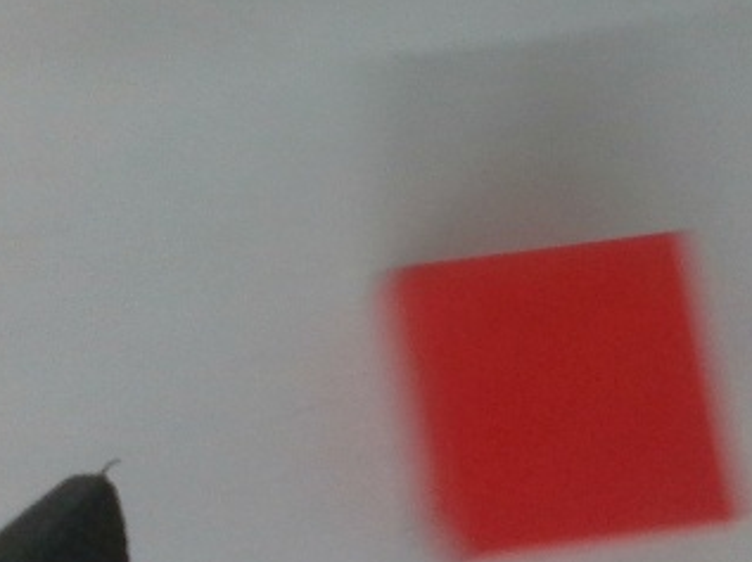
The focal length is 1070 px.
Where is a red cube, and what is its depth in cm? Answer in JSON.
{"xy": [561, 390], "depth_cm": 18.6}
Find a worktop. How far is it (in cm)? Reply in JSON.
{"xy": [24, 195], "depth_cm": 22.3}
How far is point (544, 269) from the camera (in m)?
0.191
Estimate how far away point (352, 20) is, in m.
0.232
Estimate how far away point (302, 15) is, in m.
0.231
